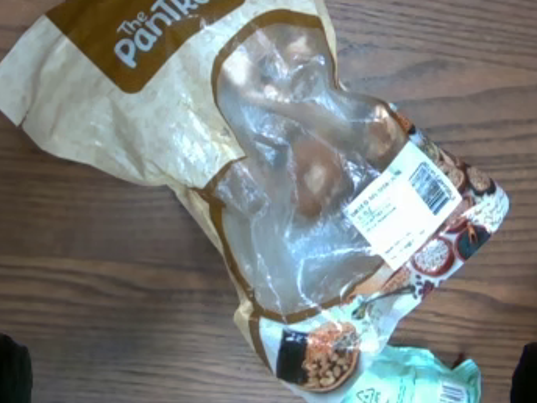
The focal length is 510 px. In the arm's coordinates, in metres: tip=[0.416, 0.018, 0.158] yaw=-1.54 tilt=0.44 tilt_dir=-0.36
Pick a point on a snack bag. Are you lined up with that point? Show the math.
Snack bag: at (281, 171)
Where the gripper would land: (210, 243)
Offset right in the picture ≈ 0.031 m
Offset up in the picture ≈ 0.034 m
Picture right, in the arm's axes = (cos(yaw), sin(yaw)) = (cos(-1.54), sin(-1.54)) = (0.031, -1.000)
Picture up, in the arm's axes = (-sin(yaw), cos(yaw)) = (1.000, 0.031)
Move = offset right × picture right + offset up × picture up = 0.031 × (0.031, -1.000) + 0.034 × (1.000, 0.031) = (0.035, -0.030) m
Goal = tip + move = (0.416, 0.018) + (0.035, -0.030) = (0.451, -0.012) m
Length of the move = √(0.035² + (-0.030)²) = 0.046 m
Lined up (within 0.02 m)? 0.046 ≥ 0.02, so no
